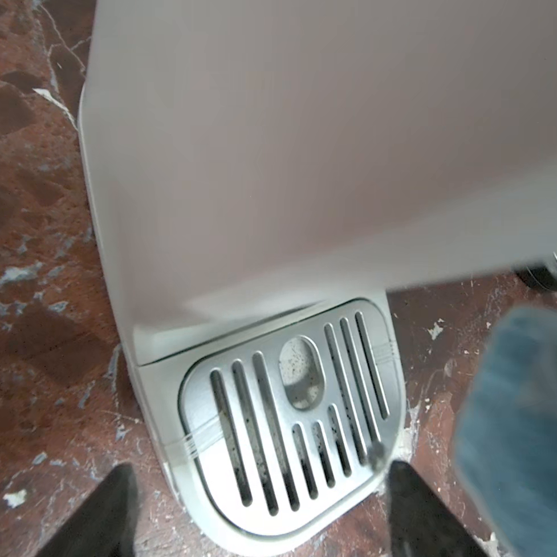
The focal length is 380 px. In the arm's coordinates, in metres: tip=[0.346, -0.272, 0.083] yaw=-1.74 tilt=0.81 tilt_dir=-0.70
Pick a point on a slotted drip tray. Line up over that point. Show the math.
Slotted drip tray: at (300, 394)
Spot straight below the gripper: (191, 438)
Gap right in the picture ≈ 0.048 m
Gap up in the picture ≈ 0.013 m
Picture right, in the arm's axes = (cos(yaw), sin(yaw)) = (cos(-1.74), sin(-1.74)) = (-0.168, -0.986)
Picture up, in the arm's axes = (-sin(yaw), cos(yaw)) = (0.986, -0.168)
Move = gap right · picture right + gap up · picture up = 0.048 · (-0.168, -0.986) + 0.013 · (0.986, -0.168) = (0.005, -0.050) m
Target = tip + move = (0.346, -0.272) + (0.005, -0.050) = (0.351, -0.322) m
Length of the move = √(0.005² + (-0.050)²) = 0.050 m
Lined up to begin with (within 0.02 m)? 0.050 ≥ 0.02, so no
